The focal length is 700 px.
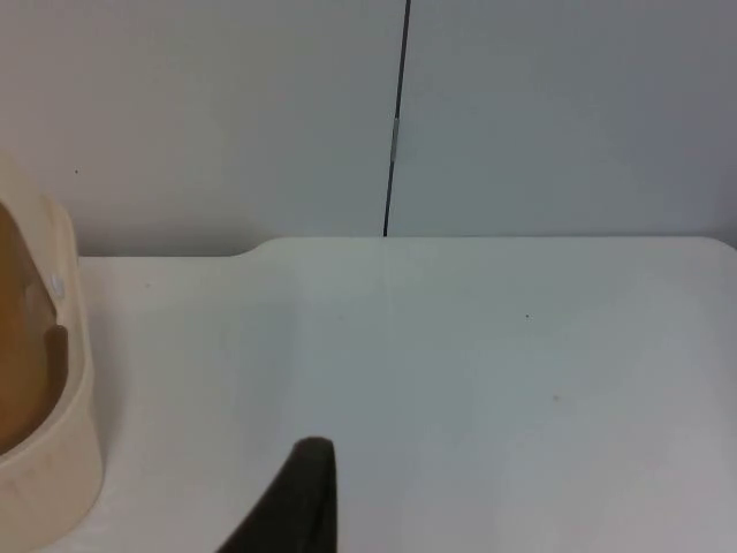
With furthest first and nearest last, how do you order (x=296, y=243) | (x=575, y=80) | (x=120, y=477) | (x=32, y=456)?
(x=296, y=243)
(x=575, y=80)
(x=120, y=477)
(x=32, y=456)

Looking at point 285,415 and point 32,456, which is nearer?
point 32,456

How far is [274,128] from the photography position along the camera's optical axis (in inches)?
24.73

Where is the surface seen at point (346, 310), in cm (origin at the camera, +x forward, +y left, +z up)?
(66.0, 2.0, -1.3)

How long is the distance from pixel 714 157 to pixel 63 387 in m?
0.608

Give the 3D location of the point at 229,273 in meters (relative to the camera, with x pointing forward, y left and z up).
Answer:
(0.686, 0.134, 0.023)

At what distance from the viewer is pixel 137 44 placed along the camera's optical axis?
0.563 metres

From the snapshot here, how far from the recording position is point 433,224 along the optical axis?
0.726 metres

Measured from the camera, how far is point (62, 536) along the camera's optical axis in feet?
1.625

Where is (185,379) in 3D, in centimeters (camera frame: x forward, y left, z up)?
(59.5, 15.3, -7.0)

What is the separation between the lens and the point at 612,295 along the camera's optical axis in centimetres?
69.3

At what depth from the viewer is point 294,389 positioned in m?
0.593

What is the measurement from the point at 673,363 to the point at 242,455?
1.271 ft

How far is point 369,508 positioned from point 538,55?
39.0cm

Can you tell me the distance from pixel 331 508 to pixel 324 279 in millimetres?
590

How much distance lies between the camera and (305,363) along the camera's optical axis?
61.3 cm

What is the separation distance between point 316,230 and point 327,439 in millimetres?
249

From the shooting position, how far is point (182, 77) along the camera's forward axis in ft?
1.926

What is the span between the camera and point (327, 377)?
60.3 cm

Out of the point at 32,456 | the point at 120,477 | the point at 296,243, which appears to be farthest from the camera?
the point at 296,243

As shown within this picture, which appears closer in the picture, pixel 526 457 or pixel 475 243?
pixel 526 457

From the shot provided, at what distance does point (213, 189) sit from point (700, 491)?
495 mm
